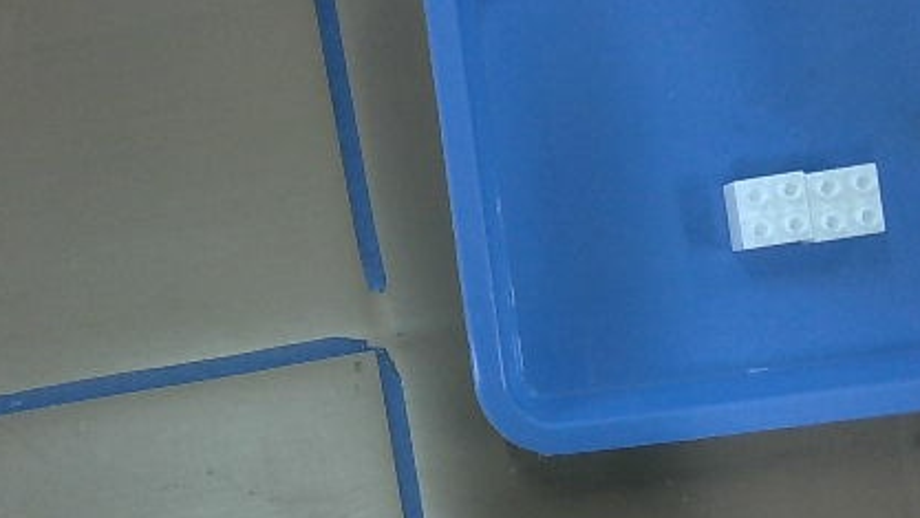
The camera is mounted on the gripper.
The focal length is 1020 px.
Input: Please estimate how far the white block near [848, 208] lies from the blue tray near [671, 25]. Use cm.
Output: 12.0 cm
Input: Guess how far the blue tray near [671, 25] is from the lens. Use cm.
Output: 49.2 cm
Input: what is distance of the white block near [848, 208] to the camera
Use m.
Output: 0.470 m
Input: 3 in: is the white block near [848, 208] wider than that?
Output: No
